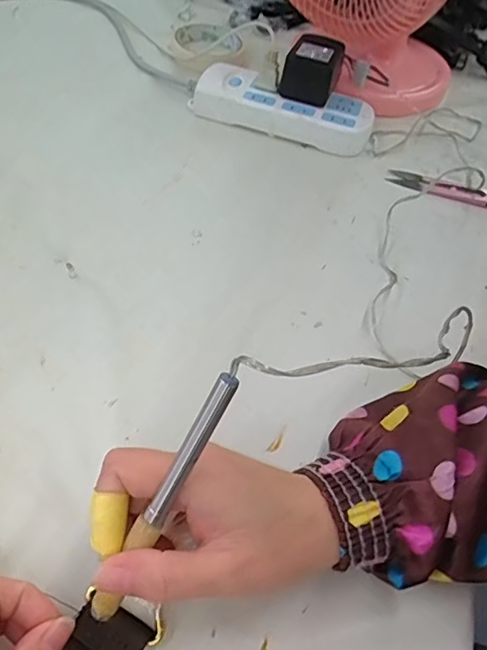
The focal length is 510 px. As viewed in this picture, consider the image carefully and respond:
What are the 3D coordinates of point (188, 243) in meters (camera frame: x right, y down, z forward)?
(-0.045, -0.068, 0.425)

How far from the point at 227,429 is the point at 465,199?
0.34 metres

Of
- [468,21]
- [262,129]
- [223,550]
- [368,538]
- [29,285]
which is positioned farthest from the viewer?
[468,21]

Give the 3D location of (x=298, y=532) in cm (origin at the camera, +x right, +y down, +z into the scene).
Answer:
(2.5, 9.3, 23.0)

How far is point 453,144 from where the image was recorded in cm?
55.0

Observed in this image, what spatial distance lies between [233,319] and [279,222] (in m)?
0.13

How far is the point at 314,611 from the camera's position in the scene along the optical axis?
10.37 inches

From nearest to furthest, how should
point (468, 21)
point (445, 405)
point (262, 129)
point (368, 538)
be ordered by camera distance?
point (368, 538) → point (445, 405) → point (262, 129) → point (468, 21)

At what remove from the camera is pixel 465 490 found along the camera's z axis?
252mm

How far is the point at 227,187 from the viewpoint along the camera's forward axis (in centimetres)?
47.3

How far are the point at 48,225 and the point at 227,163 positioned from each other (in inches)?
6.96

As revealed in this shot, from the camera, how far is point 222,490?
8.74 inches

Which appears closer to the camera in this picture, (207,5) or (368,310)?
(368,310)

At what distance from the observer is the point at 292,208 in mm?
468

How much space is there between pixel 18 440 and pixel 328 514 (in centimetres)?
18.4

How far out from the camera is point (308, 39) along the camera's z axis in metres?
0.52

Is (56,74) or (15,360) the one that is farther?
(56,74)

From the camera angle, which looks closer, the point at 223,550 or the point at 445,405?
the point at 223,550

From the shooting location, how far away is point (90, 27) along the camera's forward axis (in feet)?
2.08

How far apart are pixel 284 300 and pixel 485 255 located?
194mm

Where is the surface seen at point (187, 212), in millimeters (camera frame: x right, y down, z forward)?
(-49, -98, 445)

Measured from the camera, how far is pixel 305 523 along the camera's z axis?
0.23 meters

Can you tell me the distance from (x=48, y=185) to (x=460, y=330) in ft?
1.15
